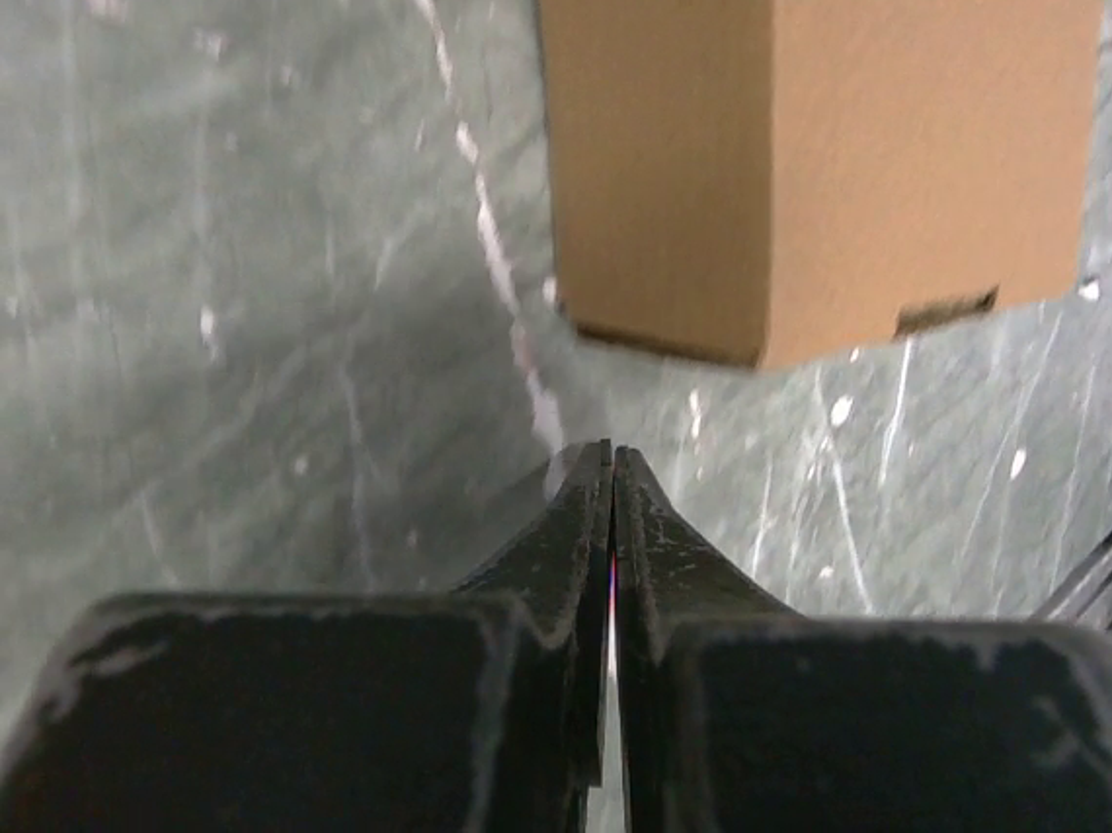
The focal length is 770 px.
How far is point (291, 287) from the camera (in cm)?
11.8
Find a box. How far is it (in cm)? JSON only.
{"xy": [822, 106], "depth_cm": 10.3}
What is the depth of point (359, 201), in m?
0.122
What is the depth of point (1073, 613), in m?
0.323
